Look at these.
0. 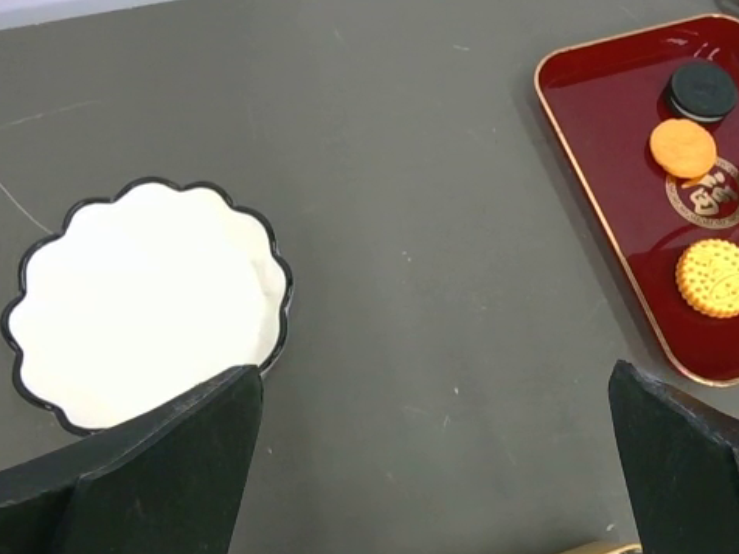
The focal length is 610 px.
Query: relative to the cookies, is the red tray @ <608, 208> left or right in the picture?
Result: left
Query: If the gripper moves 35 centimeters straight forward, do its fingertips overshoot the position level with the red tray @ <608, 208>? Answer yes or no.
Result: Yes
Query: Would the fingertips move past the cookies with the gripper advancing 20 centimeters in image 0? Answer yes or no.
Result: Yes
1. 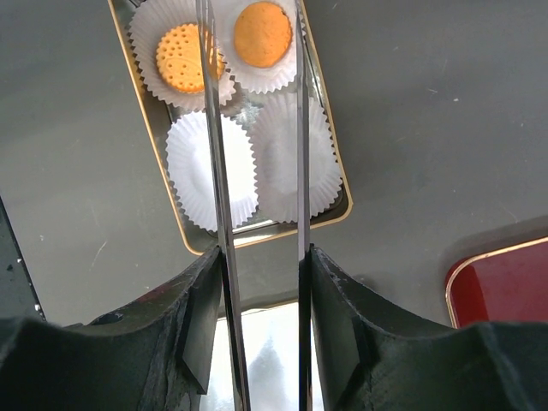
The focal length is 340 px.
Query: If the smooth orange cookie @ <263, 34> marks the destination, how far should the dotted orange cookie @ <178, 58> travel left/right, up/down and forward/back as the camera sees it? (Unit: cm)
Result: 6.1 to the right; 1.5 up; 0.5 back
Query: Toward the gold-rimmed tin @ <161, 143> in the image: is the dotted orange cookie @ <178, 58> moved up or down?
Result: down
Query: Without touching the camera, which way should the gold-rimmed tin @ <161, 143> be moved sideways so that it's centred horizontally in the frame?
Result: right
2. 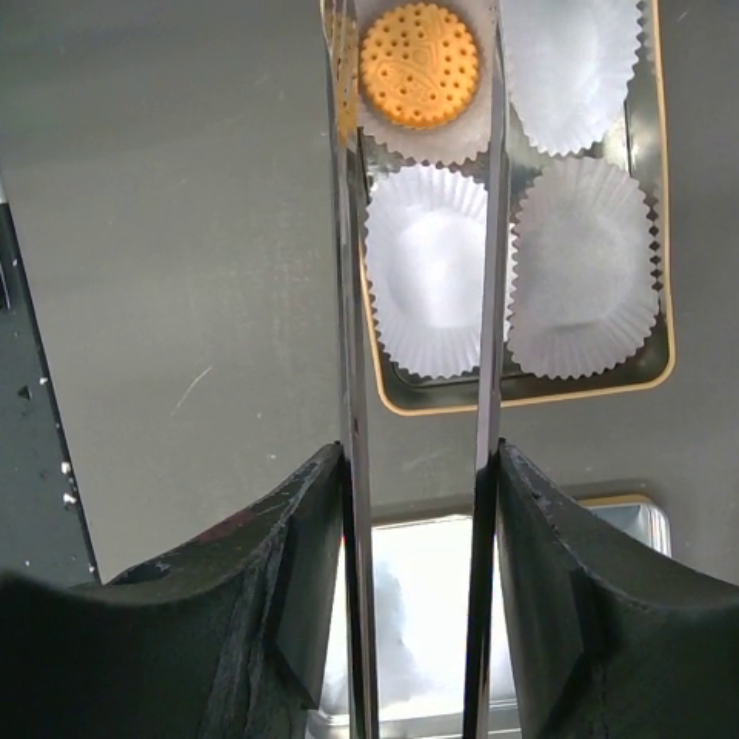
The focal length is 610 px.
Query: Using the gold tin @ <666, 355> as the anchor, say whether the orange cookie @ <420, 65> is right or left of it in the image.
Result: left
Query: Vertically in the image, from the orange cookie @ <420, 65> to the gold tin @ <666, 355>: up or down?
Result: down
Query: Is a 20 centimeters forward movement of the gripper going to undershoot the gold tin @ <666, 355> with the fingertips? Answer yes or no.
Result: No
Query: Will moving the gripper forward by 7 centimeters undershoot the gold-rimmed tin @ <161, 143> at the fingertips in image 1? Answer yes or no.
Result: Yes
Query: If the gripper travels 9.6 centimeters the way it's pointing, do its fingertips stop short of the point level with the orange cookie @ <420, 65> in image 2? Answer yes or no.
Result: Yes
